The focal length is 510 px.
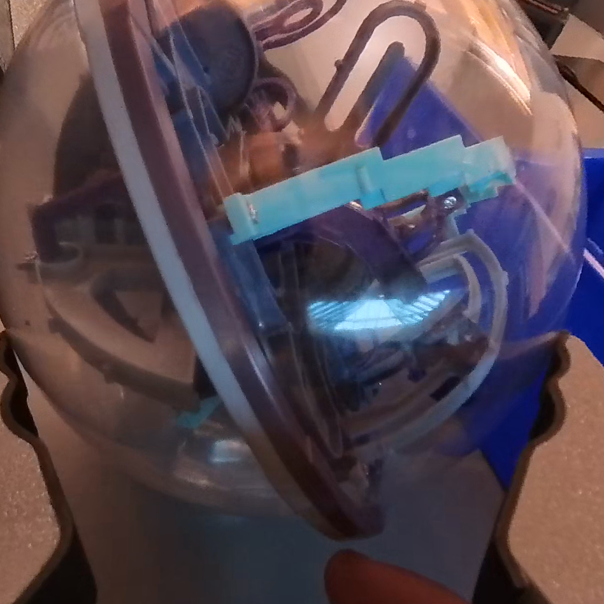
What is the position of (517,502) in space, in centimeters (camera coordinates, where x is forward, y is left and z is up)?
(7.5, -3.2, -3.0)

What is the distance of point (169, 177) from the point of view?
78 millimetres

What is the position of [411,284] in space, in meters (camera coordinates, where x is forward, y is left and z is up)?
(0.096, -0.020, 0.003)

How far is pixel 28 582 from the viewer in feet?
0.20

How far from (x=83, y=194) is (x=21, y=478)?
0.05 metres

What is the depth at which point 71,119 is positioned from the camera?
0.320ft

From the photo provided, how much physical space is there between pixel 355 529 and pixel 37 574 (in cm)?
5.5

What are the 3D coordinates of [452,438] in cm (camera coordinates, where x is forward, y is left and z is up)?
(10.6, -3.1, -2.9)

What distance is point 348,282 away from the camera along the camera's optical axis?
93 millimetres

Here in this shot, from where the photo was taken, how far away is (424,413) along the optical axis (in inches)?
3.94

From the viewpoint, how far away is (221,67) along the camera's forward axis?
0.318 ft

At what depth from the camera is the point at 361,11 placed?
0.346 feet

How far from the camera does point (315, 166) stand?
9.4cm

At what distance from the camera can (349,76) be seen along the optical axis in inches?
3.98
